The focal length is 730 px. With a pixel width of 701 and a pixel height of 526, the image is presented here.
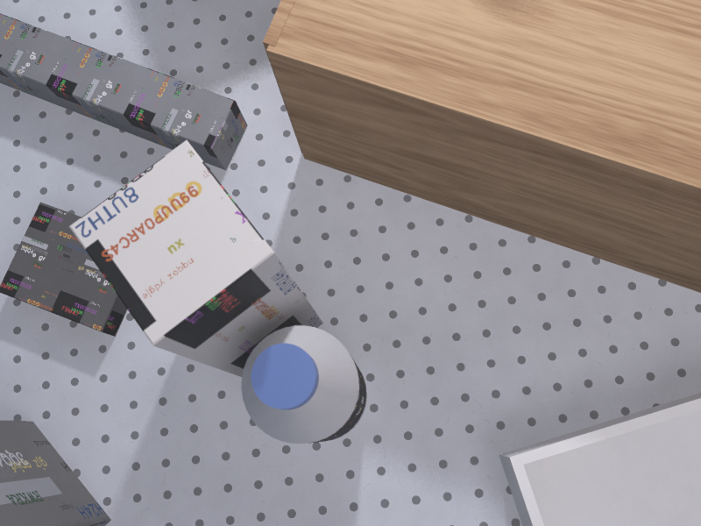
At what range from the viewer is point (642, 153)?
1.200 feet

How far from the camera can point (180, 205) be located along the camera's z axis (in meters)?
0.323

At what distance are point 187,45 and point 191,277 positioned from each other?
1.054ft

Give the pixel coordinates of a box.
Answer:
[192,264]

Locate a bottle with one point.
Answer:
(303,382)

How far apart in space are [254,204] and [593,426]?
28.3 centimetres

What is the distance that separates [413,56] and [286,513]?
30.6 centimetres

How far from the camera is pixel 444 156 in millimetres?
442

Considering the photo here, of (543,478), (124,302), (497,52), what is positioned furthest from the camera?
(543,478)

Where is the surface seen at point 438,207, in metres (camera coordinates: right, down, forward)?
(0.064, -0.041, 0.533)

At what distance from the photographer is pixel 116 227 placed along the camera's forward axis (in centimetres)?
32.3

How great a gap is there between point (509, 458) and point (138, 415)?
0.839 ft

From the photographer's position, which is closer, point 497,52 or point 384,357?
point 497,52

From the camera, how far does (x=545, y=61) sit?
1.248 feet

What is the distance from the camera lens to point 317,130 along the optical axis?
1.574 feet

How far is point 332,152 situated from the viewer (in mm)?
512

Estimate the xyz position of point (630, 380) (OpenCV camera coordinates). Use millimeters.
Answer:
(190, 80, 496)

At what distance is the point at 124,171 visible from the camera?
0.555m

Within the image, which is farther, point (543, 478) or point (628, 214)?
point (543, 478)
